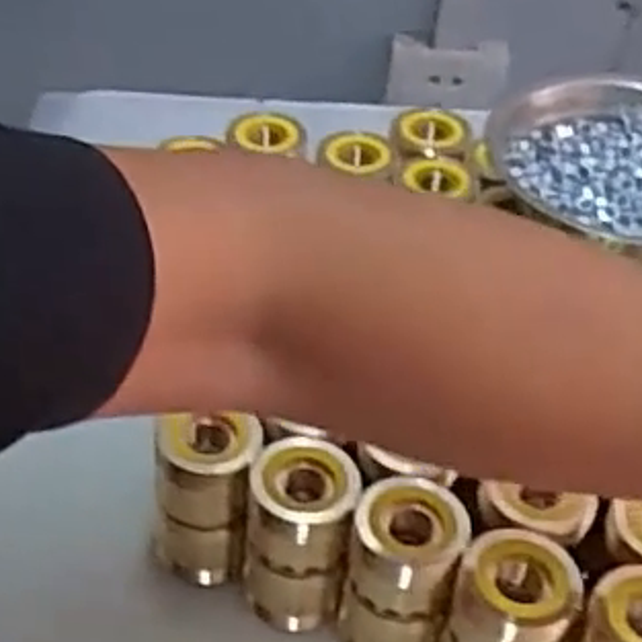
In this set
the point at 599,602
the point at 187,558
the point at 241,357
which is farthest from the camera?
the point at 187,558

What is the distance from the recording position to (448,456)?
1.138ft

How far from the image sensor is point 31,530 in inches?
18.70

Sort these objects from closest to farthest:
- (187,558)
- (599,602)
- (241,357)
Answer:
1. (241,357)
2. (599,602)
3. (187,558)

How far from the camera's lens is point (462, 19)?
935mm

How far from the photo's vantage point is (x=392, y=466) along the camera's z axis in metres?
0.435

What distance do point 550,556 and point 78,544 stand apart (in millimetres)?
192

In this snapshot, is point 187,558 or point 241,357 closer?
point 241,357

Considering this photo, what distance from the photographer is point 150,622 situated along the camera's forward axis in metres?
0.455

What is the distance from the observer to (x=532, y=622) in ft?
1.276

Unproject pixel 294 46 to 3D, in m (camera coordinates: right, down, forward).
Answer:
(-0.020, -0.193, 0.824)

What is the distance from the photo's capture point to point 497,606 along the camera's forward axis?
396mm

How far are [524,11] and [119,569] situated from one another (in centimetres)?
60.9

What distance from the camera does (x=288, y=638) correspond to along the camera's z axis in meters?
0.459

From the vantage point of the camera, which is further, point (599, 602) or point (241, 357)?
point (599, 602)

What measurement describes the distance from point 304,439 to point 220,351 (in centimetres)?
13.2

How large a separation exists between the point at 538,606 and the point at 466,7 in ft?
2.088

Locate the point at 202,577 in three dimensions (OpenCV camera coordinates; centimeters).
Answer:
(-4.9, 10.5, 46.9)

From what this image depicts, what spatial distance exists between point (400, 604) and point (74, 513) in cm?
15.0

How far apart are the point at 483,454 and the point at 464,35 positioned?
0.657 m

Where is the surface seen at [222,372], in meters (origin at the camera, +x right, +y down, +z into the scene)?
(-0.027, 0.014, 0.320)

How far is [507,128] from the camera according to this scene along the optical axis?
0.569m

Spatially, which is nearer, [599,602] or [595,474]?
[595,474]
